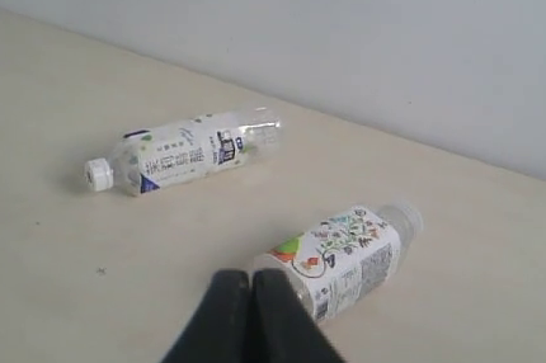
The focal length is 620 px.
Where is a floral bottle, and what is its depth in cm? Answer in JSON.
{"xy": [344, 254], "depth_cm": 49.3}
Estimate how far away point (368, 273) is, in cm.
50.4
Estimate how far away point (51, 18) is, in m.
0.957
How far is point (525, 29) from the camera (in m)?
0.675
